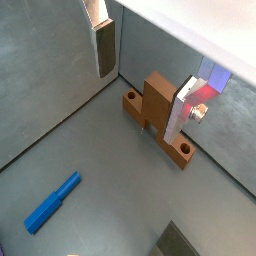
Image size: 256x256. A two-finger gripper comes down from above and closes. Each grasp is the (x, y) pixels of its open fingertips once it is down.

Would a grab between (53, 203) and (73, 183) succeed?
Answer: No

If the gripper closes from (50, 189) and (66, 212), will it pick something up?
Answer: Yes

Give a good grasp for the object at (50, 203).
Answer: [[51, 191], [63, 212]]

